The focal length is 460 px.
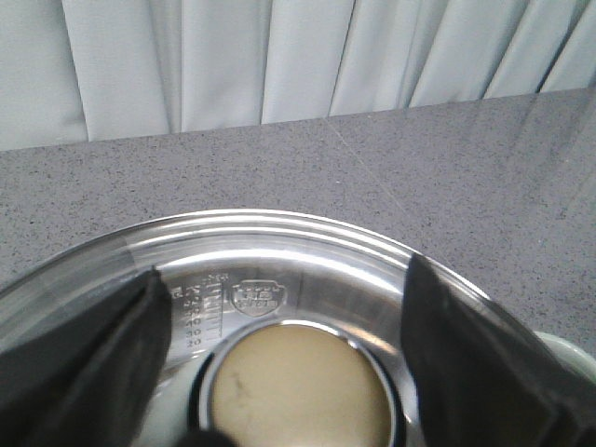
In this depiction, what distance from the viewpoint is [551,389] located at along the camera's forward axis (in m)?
0.07

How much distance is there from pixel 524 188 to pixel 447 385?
48.6cm

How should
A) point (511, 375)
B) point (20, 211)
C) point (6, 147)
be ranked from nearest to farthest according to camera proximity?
point (511, 375)
point (20, 211)
point (6, 147)

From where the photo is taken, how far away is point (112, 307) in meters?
0.09

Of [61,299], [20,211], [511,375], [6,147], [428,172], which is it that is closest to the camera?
[511,375]

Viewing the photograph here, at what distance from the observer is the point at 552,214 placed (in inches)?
19.09

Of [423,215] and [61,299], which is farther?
[423,215]

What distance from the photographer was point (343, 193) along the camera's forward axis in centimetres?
46.7

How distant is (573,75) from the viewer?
2.438ft

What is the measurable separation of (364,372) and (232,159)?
1.267 feet

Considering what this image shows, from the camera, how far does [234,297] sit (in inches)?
8.52

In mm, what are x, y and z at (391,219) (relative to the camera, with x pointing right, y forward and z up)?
(90, 445, -16)

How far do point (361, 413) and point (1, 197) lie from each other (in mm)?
399

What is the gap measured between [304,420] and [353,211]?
0.35m

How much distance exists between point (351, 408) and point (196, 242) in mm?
118

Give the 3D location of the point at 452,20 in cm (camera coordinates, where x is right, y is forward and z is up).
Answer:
(18.8, 56.4, 22.3)

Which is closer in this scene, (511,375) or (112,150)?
(511,375)

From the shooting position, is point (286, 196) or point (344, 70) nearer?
point (286, 196)

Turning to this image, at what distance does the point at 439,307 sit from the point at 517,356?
2.2 cm

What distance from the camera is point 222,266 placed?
0.690 feet

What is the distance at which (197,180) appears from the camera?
17.71 inches

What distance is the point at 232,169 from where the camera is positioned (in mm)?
471

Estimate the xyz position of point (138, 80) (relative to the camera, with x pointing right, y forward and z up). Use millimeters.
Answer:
(-156, 447, 119)
